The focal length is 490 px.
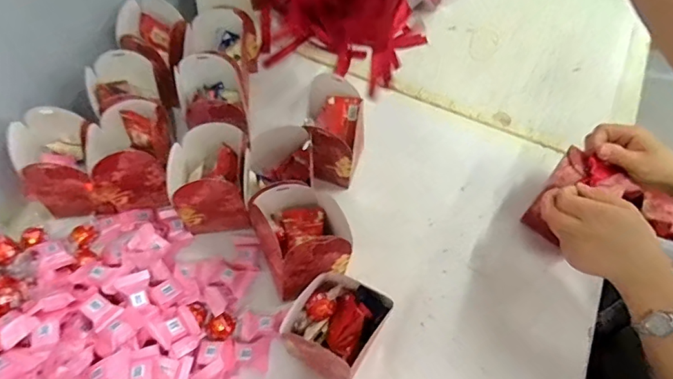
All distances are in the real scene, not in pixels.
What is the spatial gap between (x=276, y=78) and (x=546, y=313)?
19.19 inches

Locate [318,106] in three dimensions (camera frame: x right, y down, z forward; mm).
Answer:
(-24, -108, 636)

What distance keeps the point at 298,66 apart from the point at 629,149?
467mm

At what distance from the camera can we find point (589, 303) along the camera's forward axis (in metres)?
0.591

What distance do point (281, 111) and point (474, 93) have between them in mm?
302

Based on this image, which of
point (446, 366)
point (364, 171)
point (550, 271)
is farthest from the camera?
point (364, 171)

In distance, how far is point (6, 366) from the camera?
1.460ft

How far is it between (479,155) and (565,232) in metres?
0.184

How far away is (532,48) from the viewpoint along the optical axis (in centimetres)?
76.5

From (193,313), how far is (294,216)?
6.16 inches

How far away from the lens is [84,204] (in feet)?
1.951

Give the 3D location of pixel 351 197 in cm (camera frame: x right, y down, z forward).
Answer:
(2.0, 1.1, 65.1)

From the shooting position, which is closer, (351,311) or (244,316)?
(351,311)

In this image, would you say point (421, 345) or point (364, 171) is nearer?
point (421, 345)

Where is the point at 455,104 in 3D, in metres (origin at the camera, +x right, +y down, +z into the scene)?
(0.179, -0.129, 0.738)

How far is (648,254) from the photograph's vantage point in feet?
1.630

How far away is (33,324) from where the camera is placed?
474 millimetres

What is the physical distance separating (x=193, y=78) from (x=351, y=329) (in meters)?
0.391

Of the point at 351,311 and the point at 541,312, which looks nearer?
the point at 351,311

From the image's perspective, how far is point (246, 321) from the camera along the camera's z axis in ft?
1.816

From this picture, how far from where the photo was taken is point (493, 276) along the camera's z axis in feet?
1.959

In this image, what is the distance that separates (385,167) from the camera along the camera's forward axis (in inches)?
26.58

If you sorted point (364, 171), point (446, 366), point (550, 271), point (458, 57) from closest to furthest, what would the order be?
point (446, 366)
point (550, 271)
point (364, 171)
point (458, 57)
